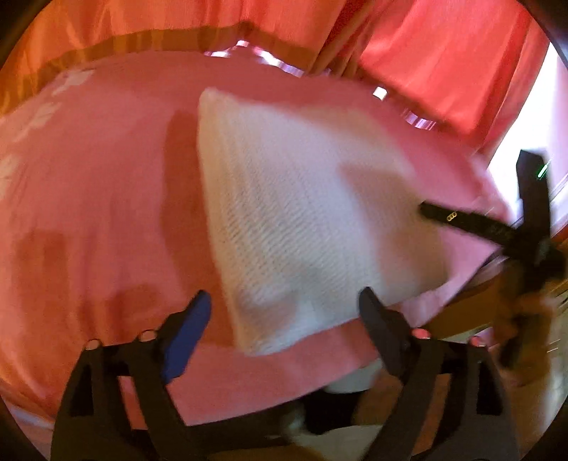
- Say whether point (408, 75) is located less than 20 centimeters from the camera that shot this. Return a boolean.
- False
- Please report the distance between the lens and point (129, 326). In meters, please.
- Looks like 0.141 meters.
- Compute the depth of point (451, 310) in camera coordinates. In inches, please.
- The depth is 28.6 inches.
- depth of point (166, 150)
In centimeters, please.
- Roughly 23.3 centimeters from the viewpoint.
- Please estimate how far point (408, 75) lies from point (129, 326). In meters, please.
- ~0.837 meters
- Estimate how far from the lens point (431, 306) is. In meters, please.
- Point (431, 306) sits about 0.259 meters away.
